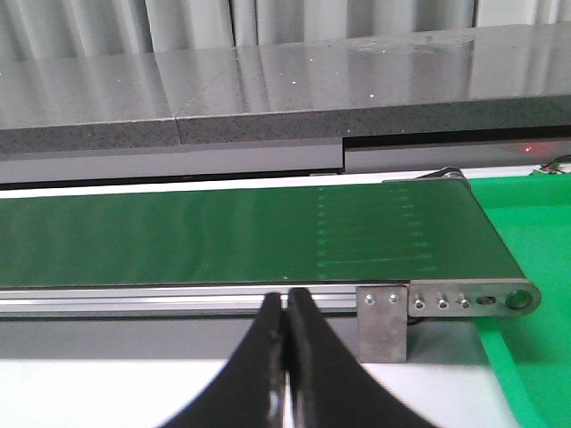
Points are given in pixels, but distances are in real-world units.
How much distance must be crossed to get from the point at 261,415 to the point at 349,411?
0.041 ft

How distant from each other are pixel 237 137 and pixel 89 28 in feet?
2.787

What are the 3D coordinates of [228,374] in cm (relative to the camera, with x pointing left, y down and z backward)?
(0.9, 2.9, -7.6)

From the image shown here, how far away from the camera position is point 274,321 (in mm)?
94

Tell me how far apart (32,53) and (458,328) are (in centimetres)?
133.1

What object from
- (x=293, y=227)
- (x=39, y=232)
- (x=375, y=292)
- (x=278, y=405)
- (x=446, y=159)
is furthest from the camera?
(x=446, y=159)

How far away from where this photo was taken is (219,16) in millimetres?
1132

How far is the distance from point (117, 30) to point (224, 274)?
3.675ft

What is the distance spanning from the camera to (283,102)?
23.89 inches

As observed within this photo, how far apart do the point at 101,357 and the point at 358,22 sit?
1.046 meters

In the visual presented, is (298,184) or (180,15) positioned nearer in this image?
(298,184)

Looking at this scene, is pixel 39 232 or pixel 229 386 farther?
pixel 39 232

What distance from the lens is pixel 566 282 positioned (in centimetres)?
37.3

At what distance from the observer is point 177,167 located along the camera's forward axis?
0.633 m

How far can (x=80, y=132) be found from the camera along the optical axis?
0.610 meters

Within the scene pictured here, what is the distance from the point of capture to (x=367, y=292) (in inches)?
11.48

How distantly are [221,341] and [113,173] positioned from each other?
15.29 inches

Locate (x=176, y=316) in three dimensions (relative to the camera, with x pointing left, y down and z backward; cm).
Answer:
(9.0, 9.6, -37.4)

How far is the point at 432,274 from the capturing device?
11.47 inches

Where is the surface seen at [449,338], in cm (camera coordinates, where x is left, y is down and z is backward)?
(-12.5, 10.2, -33.4)

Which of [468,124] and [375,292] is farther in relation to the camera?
[468,124]

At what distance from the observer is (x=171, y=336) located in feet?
1.184

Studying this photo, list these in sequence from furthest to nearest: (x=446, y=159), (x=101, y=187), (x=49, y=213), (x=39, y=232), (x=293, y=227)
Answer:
(x=101, y=187) > (x=446, y=159) > (x=49, y=213) > (x=39, y=232) > (x=293, y=227)
